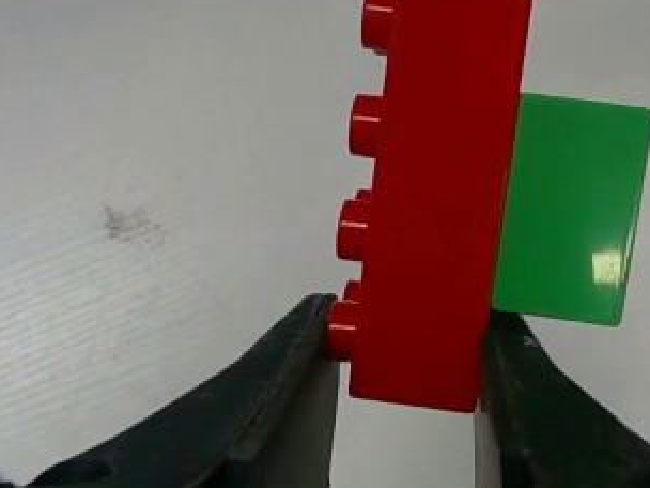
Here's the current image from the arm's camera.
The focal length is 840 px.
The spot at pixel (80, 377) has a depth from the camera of 0.298 m.
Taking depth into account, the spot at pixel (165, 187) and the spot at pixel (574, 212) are 0.225 m apart.
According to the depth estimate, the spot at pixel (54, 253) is 0.307 m from the camera.
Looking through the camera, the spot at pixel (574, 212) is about 0.112 m away.
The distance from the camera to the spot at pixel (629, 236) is 0.111 m.
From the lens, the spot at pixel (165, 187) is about 0.316 m away.
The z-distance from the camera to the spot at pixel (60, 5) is 0.330 m.
